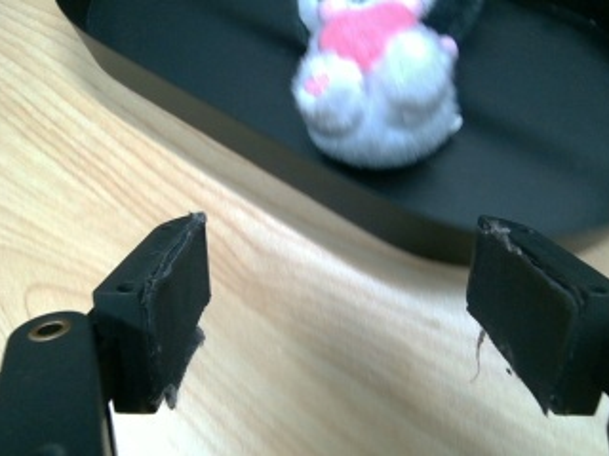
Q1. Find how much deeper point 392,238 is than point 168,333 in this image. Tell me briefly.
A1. 7.2 centimeters more distance.

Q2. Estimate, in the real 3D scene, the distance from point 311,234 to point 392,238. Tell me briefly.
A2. It comes to 3.1 centimeters.

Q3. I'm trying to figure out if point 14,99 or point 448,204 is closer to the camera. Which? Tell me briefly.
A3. Going with point 448,204.

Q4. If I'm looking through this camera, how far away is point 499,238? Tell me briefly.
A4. It's 8.7 centimeters away.

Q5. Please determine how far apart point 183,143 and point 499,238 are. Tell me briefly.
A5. Somewhere around 14.0 centimeters.

